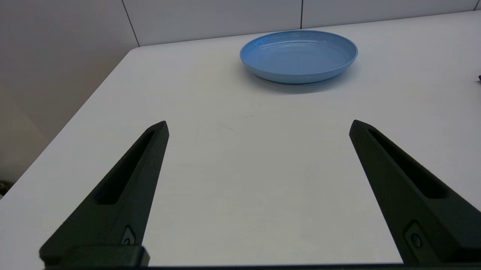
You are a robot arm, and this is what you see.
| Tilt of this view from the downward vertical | 50° |
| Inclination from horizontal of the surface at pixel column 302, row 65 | 1° |
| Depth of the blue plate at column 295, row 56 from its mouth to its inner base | 0.021 m |
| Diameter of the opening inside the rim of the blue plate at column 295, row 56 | 0.188 m |
